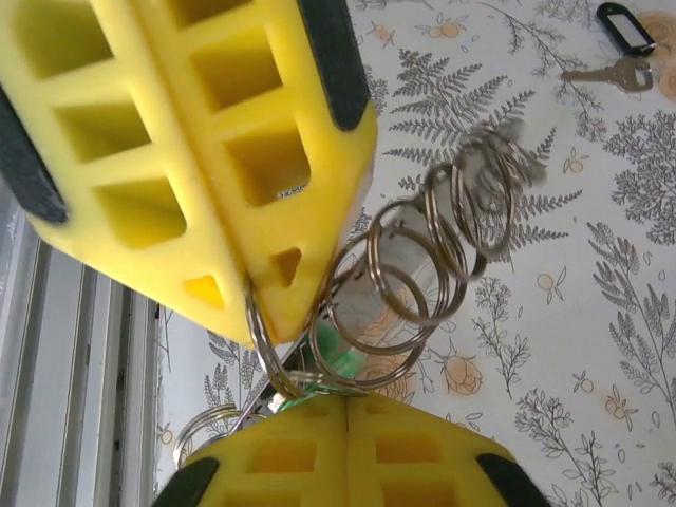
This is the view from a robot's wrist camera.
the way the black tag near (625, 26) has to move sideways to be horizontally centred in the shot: left.
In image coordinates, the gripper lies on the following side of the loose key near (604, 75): left.
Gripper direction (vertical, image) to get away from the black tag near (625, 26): down.
